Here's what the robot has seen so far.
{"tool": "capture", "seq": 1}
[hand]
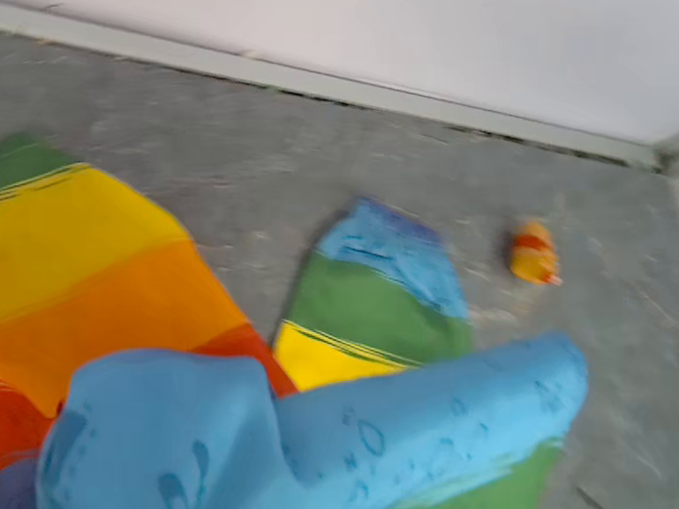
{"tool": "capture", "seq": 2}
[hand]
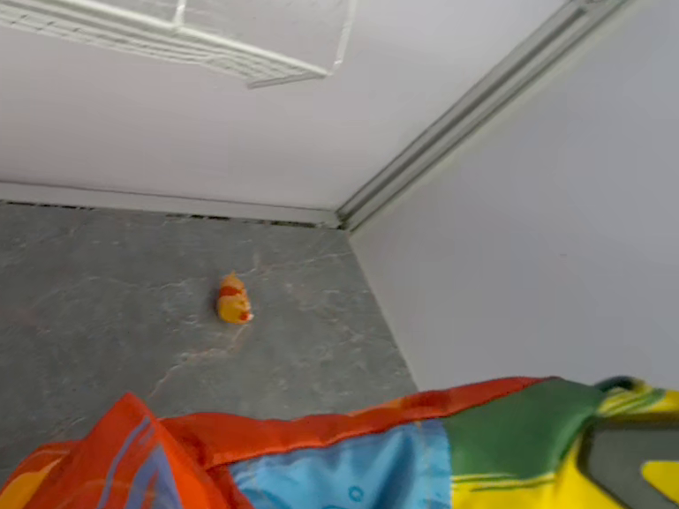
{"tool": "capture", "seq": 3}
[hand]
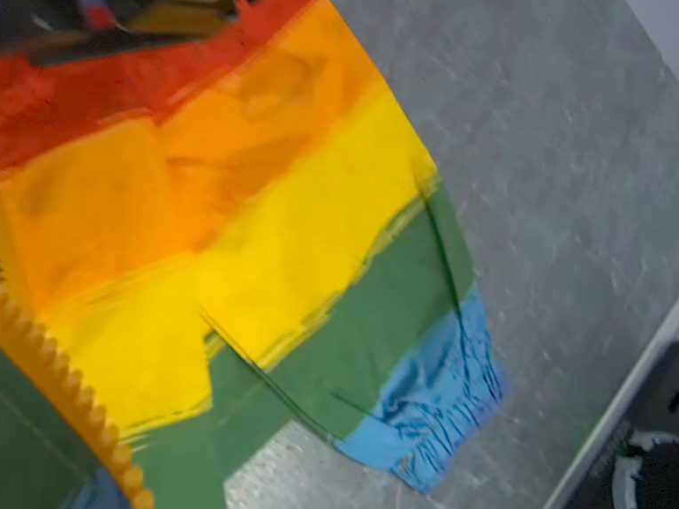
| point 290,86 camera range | 0.322 m. |
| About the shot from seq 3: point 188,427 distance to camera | 0.253 m. |
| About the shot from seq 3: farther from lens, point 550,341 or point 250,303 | Point 550,341. |
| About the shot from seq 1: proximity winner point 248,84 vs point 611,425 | Point 248,84. |
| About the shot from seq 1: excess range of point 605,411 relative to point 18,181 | 0.277 m. |
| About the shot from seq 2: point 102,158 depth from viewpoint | 0.563 m. |
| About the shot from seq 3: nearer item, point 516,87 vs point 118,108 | Point 118,108. |
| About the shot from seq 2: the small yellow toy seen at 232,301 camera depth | 0.595 m. |
